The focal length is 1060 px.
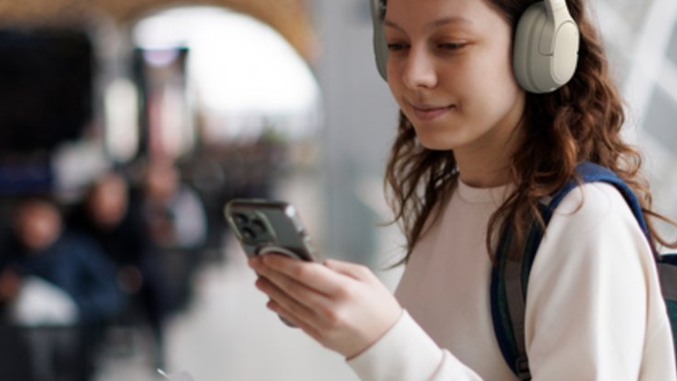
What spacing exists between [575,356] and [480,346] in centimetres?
22

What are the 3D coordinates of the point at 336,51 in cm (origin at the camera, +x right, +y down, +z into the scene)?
(-2, -191, 1458)

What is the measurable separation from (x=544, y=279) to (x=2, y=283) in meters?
7.22

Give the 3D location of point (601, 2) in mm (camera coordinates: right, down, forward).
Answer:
(3182, -2275, 12660)

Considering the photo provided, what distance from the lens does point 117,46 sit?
705 inches

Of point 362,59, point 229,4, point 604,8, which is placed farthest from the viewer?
point 229,4

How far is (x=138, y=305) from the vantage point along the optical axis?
1043 centimetres

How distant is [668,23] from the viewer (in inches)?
371

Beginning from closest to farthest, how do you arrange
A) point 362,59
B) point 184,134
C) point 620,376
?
point 620,376
point 362,59
point 184,134

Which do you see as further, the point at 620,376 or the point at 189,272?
the point at 189,272

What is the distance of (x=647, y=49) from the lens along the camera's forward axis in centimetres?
893

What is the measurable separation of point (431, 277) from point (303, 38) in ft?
183

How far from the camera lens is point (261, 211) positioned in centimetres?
137

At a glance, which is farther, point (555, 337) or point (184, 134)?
point (184, 134)

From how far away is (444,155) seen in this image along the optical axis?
1952 millimetres

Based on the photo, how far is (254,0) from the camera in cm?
6718

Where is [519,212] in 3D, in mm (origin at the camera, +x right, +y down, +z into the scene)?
(266, 33, 1547)

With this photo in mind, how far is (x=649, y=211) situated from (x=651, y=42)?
24.9 feet

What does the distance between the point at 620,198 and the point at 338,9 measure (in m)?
13.4

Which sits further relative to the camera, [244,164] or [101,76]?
[244,164]

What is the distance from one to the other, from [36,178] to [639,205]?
42.3ft

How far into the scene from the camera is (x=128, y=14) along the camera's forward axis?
69629 millimetres

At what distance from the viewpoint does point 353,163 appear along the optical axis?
14.9 metres
